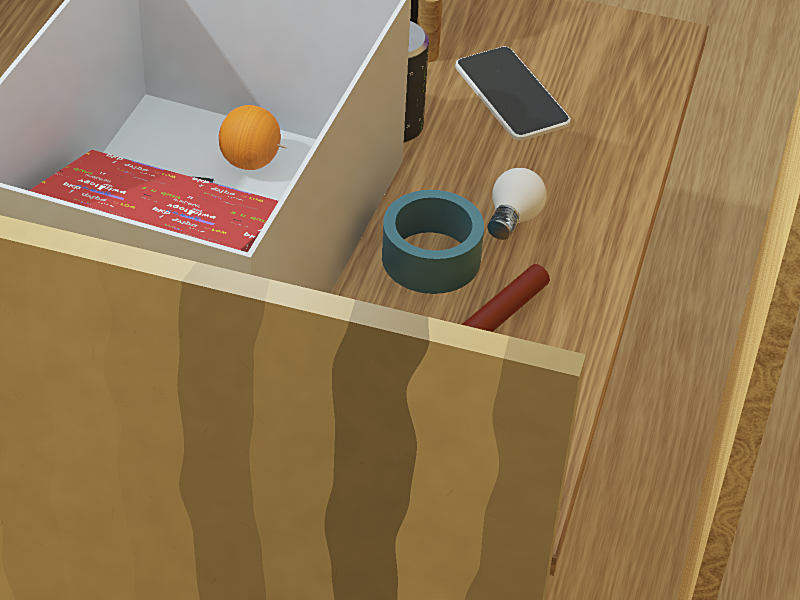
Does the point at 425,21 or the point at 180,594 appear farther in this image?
the point at 425,21

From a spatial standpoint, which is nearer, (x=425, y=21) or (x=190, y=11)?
(x=190, y=11)

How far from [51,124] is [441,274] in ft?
1.332

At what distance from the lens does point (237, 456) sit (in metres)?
1.295

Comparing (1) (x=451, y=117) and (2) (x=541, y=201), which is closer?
(2) (x=541, y=201)

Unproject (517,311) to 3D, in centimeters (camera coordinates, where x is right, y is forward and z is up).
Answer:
(11.5, 175.6, -1.1)

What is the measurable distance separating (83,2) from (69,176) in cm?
17.0

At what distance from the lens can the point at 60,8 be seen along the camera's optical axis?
67.13 inches

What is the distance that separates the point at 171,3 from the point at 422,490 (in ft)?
2.572

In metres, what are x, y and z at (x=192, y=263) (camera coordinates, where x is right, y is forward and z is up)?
(-0.137, 1.193, 0.024)

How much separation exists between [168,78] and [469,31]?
1.186 feet

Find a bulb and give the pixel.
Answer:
(515, 201)

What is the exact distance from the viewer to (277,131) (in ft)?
6.083

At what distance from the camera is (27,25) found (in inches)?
80.42

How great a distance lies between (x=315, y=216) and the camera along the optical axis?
1.635m

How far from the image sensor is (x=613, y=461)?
94.83 inches

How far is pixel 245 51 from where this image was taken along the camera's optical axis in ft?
6.132

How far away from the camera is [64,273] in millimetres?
1210
